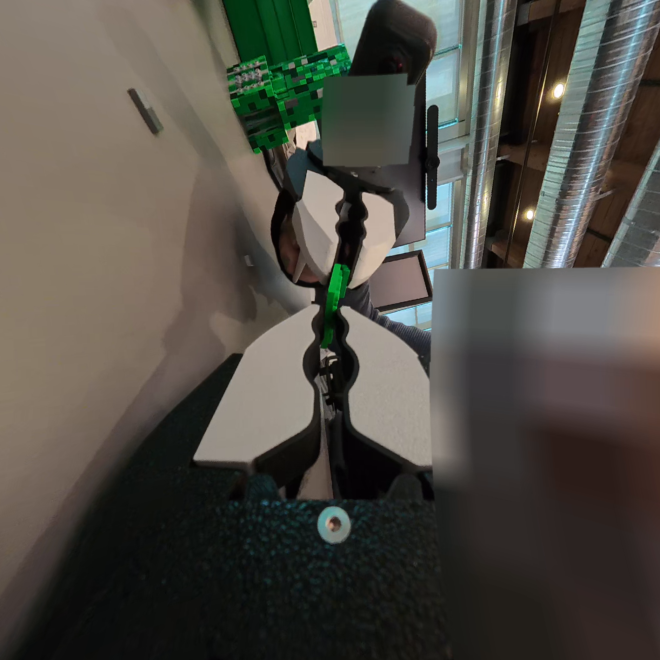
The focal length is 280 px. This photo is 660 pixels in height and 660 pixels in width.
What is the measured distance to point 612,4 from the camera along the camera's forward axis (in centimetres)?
167.5

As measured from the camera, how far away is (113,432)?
7.3cm

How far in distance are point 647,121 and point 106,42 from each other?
3756 millimetres

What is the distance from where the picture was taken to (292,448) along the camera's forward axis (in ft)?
0.22

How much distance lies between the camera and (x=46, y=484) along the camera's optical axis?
5.6 centimetres

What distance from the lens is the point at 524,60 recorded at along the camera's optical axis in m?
3.05

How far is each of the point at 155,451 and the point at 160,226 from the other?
92 millimetres

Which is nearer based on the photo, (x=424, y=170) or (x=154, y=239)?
(x=154, y=239)

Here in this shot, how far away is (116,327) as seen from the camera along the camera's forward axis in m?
0.08

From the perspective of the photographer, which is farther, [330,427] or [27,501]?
[330,427]

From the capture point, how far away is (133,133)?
11.5 centimetres

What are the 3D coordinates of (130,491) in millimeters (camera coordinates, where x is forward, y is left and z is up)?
(58, 41, -33)

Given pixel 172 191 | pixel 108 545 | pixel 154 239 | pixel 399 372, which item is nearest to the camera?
pixel 108 545

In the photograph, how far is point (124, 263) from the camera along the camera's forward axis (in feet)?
0.30

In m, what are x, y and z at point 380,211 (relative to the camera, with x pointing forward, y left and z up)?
(0.188, -0.034, 0.080)

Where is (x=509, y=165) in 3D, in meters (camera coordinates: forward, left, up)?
(3.700, -2.370, 2.173)

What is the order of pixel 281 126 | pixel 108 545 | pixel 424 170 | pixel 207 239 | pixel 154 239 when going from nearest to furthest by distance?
1. pixel 108 545
2. pixel 154 239
3. pixel 207 239
4. pixel 281 126
5. pixel 424 170

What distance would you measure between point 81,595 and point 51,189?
0.292 ft

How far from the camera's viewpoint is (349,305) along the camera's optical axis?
0.35 metres

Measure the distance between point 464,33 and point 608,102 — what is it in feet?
7.33

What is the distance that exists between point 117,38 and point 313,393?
0.17 meters

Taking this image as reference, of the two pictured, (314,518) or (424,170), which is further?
(424,170)

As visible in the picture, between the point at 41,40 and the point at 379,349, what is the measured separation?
13.6 centimetres
